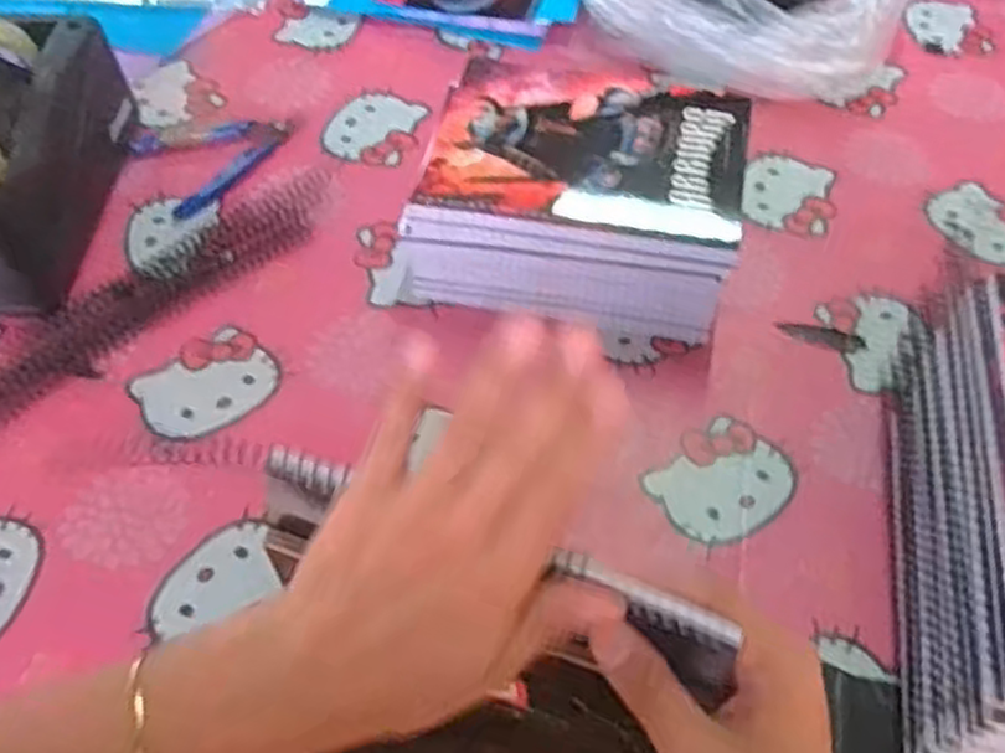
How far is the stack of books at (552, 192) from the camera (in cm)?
60.0
